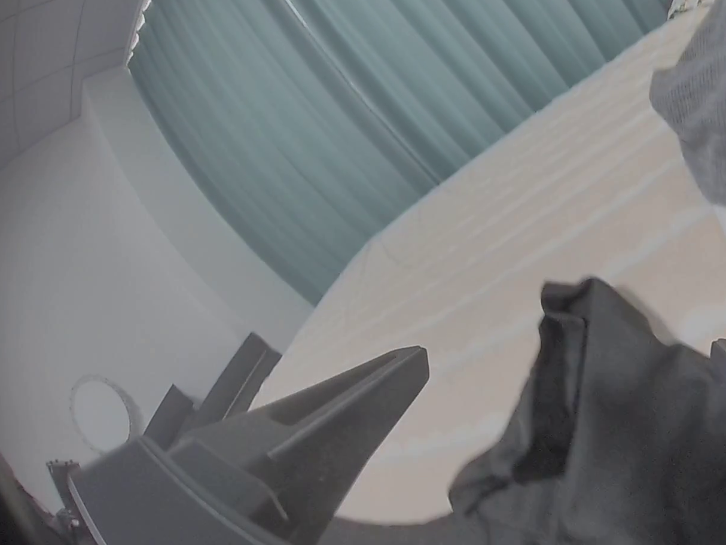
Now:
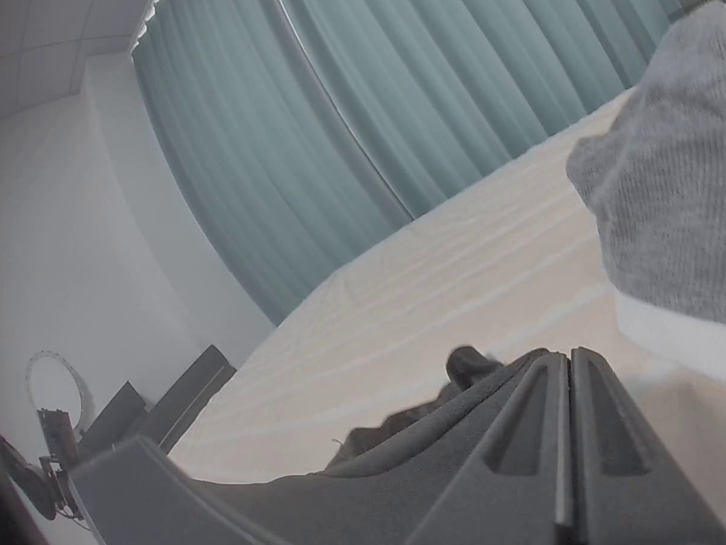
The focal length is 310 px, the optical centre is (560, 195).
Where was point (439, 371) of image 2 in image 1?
[535, 311]
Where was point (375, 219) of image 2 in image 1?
[400, 188]
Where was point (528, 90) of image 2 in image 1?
[544, 42]
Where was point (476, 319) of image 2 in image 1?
[561, 258]
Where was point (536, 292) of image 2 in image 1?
[624, 225]
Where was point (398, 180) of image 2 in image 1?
[420, 146]
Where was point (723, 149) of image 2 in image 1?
out of view
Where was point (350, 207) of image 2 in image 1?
[374, 179]
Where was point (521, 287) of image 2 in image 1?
[604, 223]
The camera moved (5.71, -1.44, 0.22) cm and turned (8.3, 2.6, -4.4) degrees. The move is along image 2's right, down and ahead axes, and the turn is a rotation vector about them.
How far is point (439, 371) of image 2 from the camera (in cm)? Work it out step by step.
In image 1: (535, 311)
Lens distortion: too large to triangulate
Depth ≈ 20.9 cm
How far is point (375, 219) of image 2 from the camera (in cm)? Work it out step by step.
In image 1: (400, 188)
Lens distortion: too large to triangulate
Depth ≈ 146.9 cm
